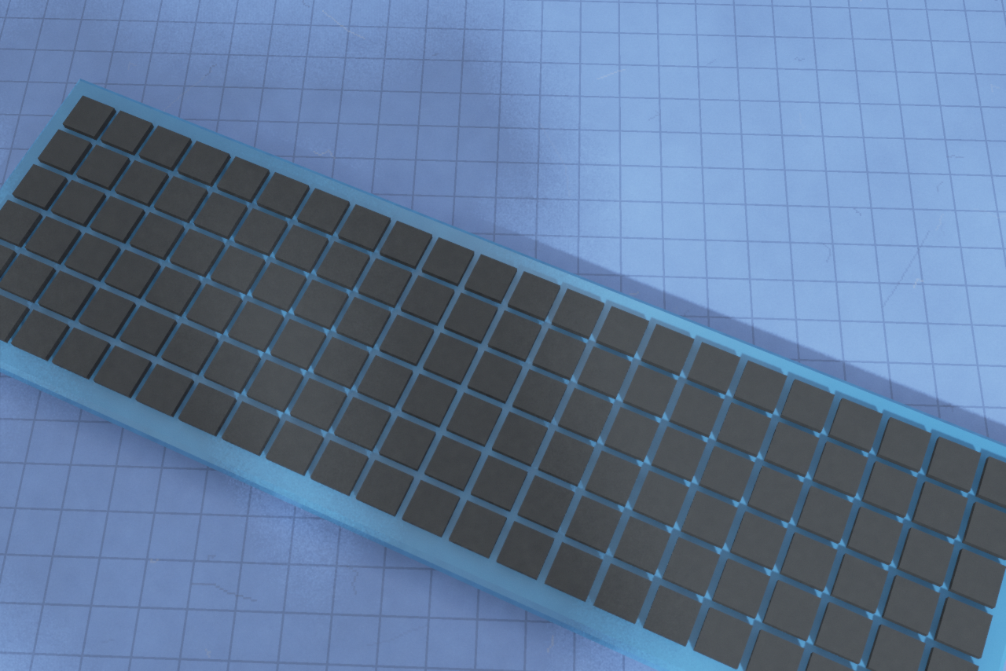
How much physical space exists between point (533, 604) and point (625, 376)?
9.4 cm

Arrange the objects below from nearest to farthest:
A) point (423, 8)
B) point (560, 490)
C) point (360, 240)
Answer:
point (560, 490)
point (360, 240)
point (423, 8)

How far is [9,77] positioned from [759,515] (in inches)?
15.00

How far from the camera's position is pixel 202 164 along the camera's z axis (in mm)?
472

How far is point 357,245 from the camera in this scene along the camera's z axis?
459 mm

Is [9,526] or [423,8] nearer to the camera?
[9,526]

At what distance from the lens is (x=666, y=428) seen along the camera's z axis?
42.8 centimetres

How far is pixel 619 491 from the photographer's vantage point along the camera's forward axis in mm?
415

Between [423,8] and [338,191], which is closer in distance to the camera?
[338,191]

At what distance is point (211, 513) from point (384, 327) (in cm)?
9.8

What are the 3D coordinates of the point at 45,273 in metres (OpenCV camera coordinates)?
(-0.184, -0.025, 0.452)

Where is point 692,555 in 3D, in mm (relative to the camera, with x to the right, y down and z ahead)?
(69, 79, 405)

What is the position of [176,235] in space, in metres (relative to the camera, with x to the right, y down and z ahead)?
(-0.133, -0.041, 0.459)

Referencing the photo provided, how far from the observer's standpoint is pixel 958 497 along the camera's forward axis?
413 mm

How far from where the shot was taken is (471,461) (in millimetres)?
420

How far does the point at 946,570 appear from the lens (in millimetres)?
402

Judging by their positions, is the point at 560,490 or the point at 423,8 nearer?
the point at 560,490

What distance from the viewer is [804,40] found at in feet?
1.696

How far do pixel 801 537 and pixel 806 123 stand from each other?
0.631 feet

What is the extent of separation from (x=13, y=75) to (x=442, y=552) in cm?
30.0

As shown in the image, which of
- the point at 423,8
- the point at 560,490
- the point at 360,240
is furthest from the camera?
the point at 423,8

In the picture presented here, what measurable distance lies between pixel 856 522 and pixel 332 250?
228 mm

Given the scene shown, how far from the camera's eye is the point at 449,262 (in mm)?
453
